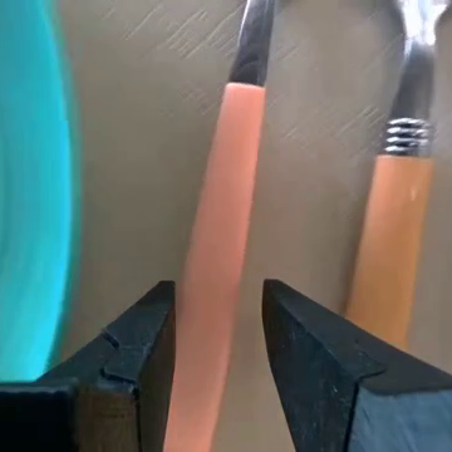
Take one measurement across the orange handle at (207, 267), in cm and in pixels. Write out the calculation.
Real size ≈ 1.6 cm
Endpoints: (185, 264), (241, 272)
Size in the image = √((241 - 185)² + (272 - 264)²) = 57 px
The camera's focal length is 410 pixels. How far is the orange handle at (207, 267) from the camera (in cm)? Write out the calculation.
Distance from the camera = focal length × real size / size in the image = 410 × 1.6 / 57 = 11.5 cm
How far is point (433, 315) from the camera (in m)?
0.116
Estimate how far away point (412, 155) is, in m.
0.104
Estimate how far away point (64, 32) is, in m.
0.114
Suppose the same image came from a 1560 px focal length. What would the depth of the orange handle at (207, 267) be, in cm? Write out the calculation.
Distance from the camera = focal length × real size / size in the image = 1560 × 1.6 / 57 = 43.8 cm
